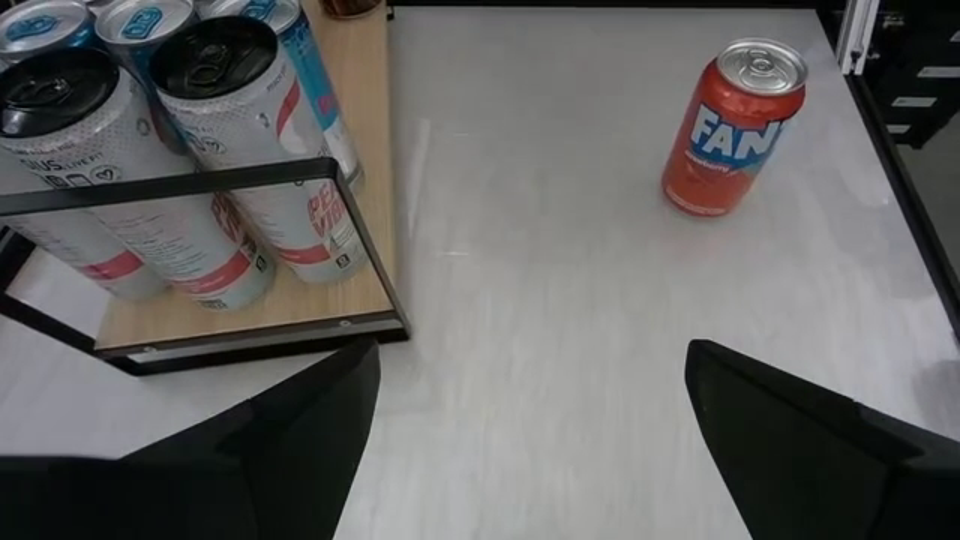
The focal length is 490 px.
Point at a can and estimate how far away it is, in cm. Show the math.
Pixel: (747, 95)
Opposite edges: (690, 105), (773, 147)
Size in pixels = sqrt((773 - 690)^2 + (147 - 105)^2) = 93 px
Physical size: about 6.0 cm
Distance = focal length * physical size / size in pixels = 490 * 6.0 / 93 = 31.6 cm
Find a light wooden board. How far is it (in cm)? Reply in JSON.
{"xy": [161, 320], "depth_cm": 31.2}
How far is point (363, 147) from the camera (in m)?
0.386
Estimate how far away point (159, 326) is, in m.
0.311
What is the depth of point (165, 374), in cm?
34.4
